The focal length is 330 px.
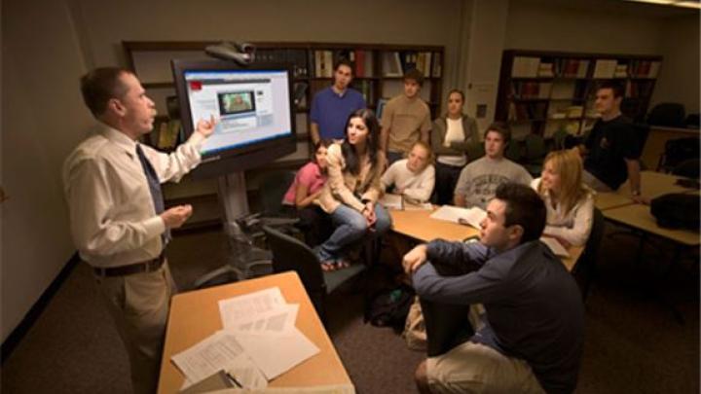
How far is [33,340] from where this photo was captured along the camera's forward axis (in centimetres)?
216

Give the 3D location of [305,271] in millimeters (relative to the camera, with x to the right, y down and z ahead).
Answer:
(-236, 391, 1729)

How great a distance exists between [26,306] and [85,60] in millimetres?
2174

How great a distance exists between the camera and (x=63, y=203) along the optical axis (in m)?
2.93

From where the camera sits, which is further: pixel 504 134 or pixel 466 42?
pixel 466 42

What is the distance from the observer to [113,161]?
118 cm

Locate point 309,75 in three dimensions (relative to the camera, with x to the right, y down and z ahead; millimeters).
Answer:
(-461, -1355, 3689)

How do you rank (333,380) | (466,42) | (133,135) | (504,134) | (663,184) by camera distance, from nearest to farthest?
(333,380), (133,135), (504,134), (663,184), (466,42)

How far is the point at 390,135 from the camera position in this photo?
3.25 meters

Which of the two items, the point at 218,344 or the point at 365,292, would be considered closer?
the point at 218,344

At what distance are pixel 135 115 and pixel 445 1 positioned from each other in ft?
14.2

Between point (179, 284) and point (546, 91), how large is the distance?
5.72 m

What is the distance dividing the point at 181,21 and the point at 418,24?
110 inches

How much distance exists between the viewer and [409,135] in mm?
3180

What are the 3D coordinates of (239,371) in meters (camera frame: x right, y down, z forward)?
(-0.33, 0.52, 0.98)

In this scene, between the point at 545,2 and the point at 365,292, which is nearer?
the point at 365,292

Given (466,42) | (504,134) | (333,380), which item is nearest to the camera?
(333,380)

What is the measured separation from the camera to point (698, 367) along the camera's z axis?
1.90m

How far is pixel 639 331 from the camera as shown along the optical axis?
2.22 m

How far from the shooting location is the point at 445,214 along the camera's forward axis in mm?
2221

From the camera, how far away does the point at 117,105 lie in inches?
47.6

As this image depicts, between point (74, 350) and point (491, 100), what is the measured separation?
17.3 ft

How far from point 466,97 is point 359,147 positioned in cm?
290
